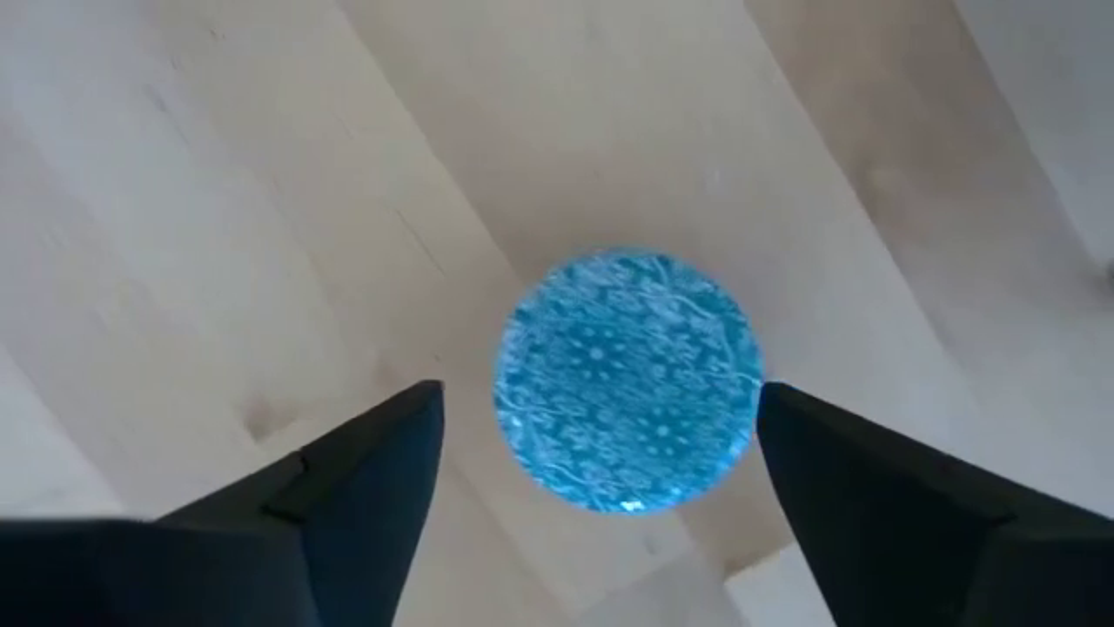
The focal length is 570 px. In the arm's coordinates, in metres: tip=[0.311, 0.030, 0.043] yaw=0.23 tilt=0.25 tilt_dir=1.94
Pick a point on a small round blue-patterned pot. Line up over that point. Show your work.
Small round blue-patterned pot: pixel (627, 384)
Going straight down, the gripper lands at: (604, 386)
Gap right in the image ≈ 0.004 m
Gap up in the image ≈ 0.001 m
Image right, in the arm's axes = (cos(yaw), sin(yaw)) = (cos(0.23), sin(0.23)) = (0.974, 0.228)
Image up, in the arm's axes = (-sin(yaw), cos(yaw)) = (-0.228, 0.974)
Move = gap right × image right + gap up × image up = 0.004 × (0.974, 0.228) + 0.001 × (-0.228, 0.974) = (0.004, 0.002) m
New position = tip + move = (0.311, 0.030) + (0.004, 0.002) = (0.315, 0.032) m
Distance to move = √(0.004² + 0.002²) = 0.004 m
Already lined up (within 0.02 m)? 0.004 < 0.02, so yes
